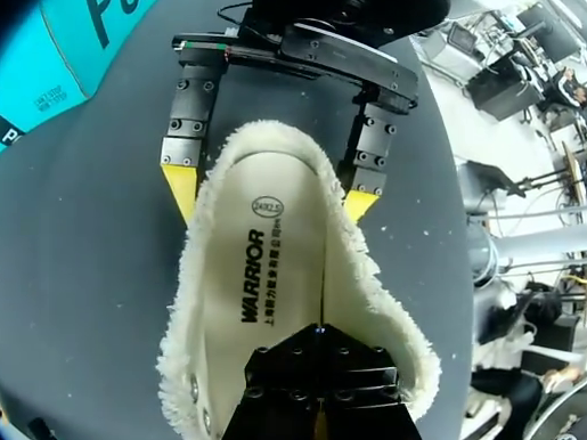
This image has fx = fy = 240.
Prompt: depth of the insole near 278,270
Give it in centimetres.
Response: 12.5cm

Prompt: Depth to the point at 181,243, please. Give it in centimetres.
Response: 14.4cm

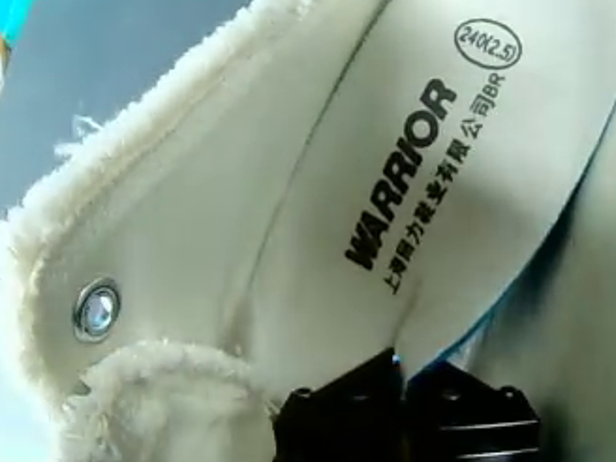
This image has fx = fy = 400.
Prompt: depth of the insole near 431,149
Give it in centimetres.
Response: 7.9cm

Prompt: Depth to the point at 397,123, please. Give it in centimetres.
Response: 8.0cm

